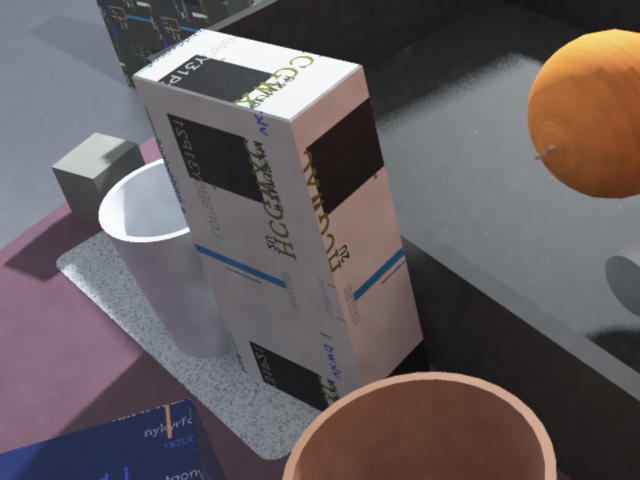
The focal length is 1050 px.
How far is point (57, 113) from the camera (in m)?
2.126
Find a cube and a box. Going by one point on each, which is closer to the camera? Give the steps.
Cube: pixel (95, 172), depth ≈ 60.0 cm
Box: pixel (287, 211), depth ≈ 38.4 cm
Comparison: 38.4 < 60.0
Answer: box
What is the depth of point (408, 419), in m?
0.328
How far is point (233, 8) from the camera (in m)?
1.783
